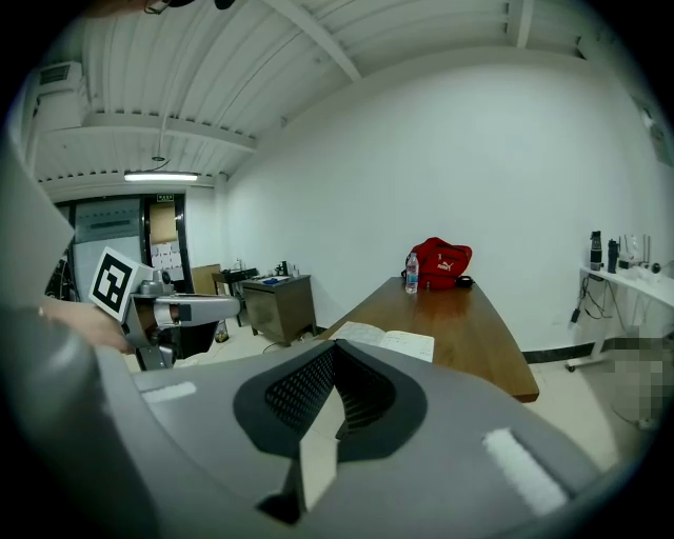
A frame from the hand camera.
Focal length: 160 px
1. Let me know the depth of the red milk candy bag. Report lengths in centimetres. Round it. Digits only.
not in this picture
2. Which sits closer to the camera, point column 360, row 170 or point column 407, row 180, in this frame?
point column 407, row 180
3. Is point column 310, row 181 further away from the camera than point column 248, row 207?
no
